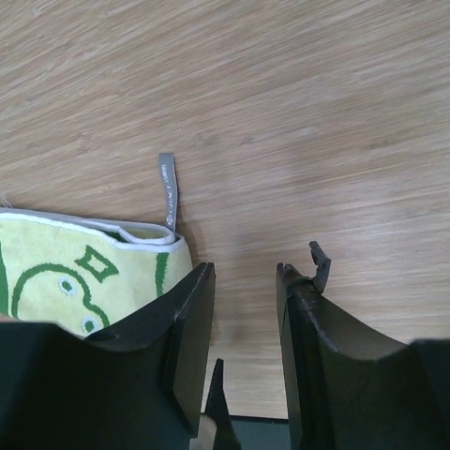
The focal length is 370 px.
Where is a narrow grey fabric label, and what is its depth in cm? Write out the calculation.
Pixel: (167, 158)
Opposite edges: (165, 154), (173, 231)
Apparent span = √((173 − 165)² + (231 − 154)²) = 77 px
True span ≈ 6.0 cm
Distance from the camera = focal length × true span / apparent span = 370 × 6.0 / 77 = 28.8 cm
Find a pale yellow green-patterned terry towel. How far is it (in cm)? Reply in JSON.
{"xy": [68, 271], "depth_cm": 33.5}
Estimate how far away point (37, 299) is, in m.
0.364
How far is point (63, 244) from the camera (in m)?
0.324
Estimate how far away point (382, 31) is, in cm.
19.6
